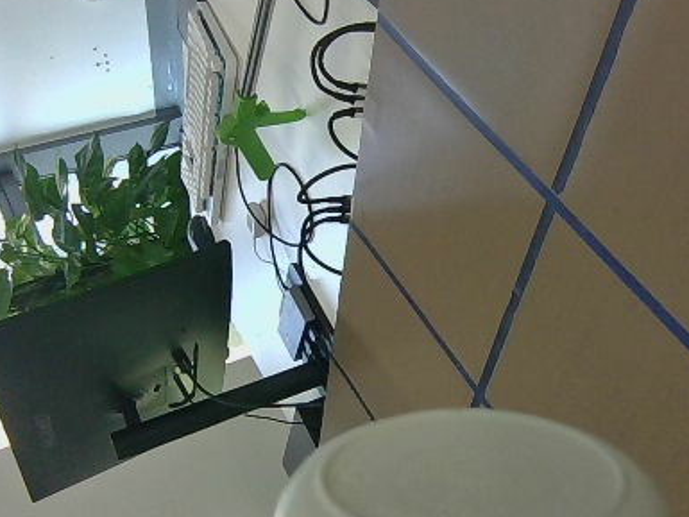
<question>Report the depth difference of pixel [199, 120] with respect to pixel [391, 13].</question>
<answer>0.69 meters</answer>
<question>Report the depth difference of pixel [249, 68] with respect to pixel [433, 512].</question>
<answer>0.83 meters</answer>
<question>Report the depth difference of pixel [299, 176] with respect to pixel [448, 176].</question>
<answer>0.48 meters</answer>
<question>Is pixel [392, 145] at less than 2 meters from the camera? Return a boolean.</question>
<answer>true</answer>
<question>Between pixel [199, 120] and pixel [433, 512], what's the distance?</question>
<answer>1.30 meters</answer>
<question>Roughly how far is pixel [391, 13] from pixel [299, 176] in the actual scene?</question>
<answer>0.50 meters</answer>
